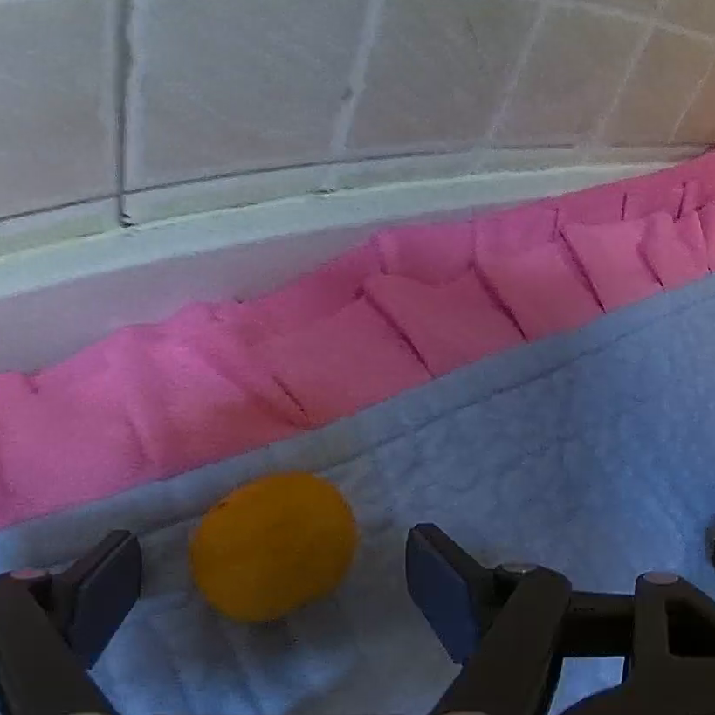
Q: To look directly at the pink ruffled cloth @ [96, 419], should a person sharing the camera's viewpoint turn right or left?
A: left
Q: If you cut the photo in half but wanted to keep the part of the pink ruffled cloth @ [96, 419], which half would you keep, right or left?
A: left
